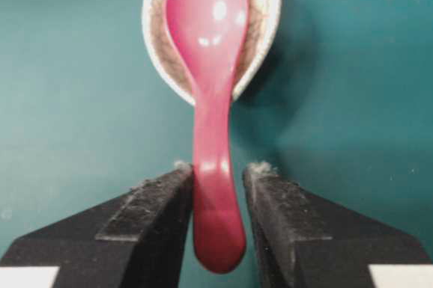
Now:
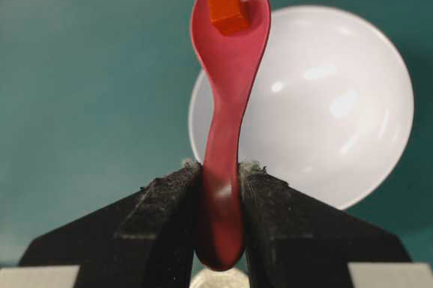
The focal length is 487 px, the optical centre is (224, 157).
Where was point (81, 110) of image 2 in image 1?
out of view
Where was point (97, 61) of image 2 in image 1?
out of view
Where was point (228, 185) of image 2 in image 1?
moved
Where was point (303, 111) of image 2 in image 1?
out of view
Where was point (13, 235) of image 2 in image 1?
out of view
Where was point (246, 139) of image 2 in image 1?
out of view
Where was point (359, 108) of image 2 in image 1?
out of view
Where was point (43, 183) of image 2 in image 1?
out of view
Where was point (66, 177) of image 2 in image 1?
out of view
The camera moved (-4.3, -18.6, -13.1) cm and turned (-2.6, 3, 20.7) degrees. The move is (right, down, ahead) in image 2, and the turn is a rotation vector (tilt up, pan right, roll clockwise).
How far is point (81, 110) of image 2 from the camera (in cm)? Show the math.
In image 1: out of view, so can't triangulate
Depth ≈ 47.2 cm
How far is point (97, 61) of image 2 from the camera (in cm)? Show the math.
In image 1: out of view, so can't triangulate
Depth ≈ 48.2 cm
